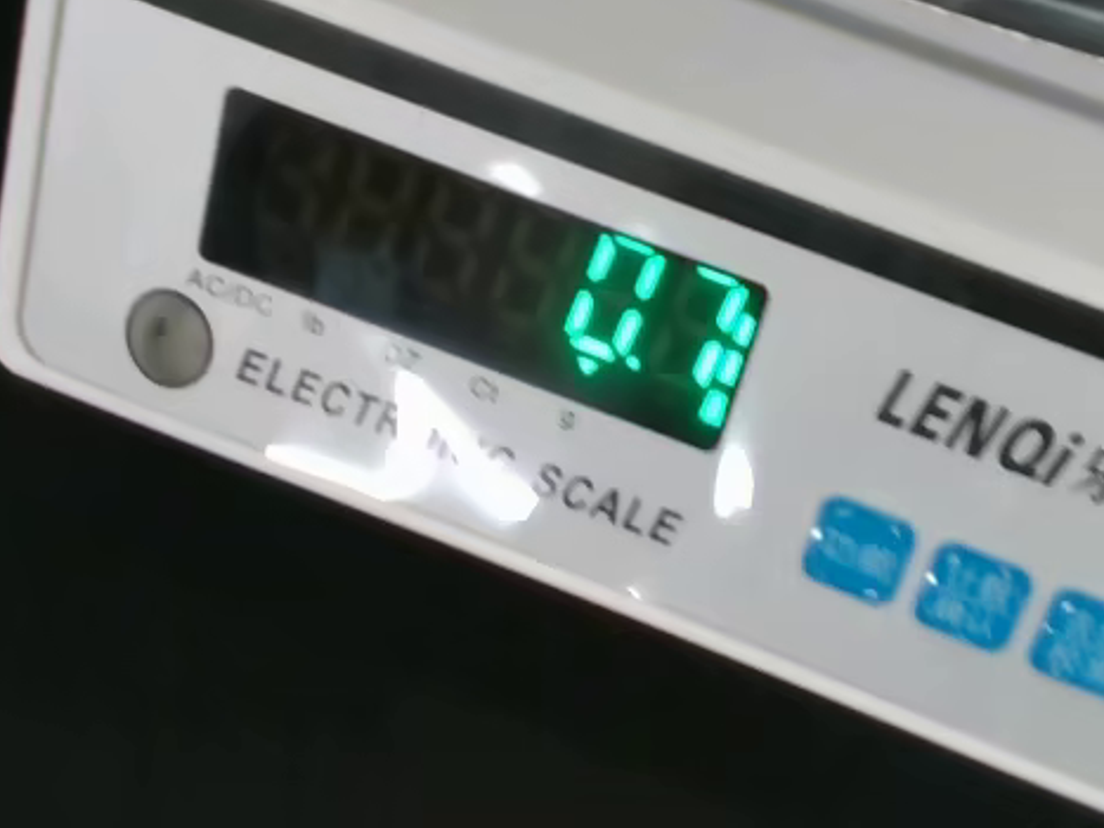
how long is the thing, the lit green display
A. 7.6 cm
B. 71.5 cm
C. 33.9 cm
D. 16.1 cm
A
